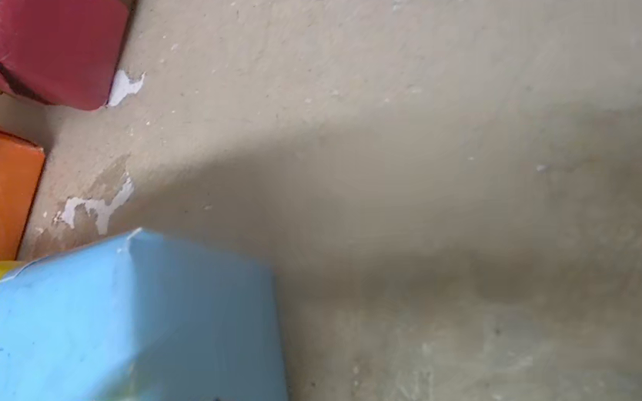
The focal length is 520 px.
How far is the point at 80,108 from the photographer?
29.2cm

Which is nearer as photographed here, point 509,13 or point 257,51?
point 509,13

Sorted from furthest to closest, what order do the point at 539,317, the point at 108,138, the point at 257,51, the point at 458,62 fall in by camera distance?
the point at 108,138
the point at 257,51
the point at 458,62
the point at 539,317

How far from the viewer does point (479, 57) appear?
0.588 ft

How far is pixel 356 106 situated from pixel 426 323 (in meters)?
0.07

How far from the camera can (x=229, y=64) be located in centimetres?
23.5

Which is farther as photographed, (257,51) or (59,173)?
(59,173)

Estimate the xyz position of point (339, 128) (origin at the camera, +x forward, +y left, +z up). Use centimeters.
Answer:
(20.0, -0.6, 2.6)

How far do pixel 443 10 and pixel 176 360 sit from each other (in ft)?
0.46

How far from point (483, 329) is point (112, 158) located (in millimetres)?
195

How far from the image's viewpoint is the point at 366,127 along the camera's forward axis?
0.20m

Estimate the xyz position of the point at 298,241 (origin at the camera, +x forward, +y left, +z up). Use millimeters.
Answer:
(202, 10, -14)

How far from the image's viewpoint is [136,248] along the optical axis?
0.14 m

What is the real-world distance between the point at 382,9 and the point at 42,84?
0.567ft

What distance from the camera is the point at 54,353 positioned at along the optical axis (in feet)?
0.46

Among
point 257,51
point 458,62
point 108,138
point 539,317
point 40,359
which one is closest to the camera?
point 40,359

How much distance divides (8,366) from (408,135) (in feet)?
0.48

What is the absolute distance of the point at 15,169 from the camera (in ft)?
0.92

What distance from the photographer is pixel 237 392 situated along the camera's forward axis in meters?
0.16

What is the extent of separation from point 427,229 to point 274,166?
6.6 centimetres

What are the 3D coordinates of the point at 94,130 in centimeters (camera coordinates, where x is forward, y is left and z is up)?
(28.0, 13.2, 3.8)

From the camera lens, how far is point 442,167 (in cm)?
18.0

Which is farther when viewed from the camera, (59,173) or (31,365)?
(59,173)
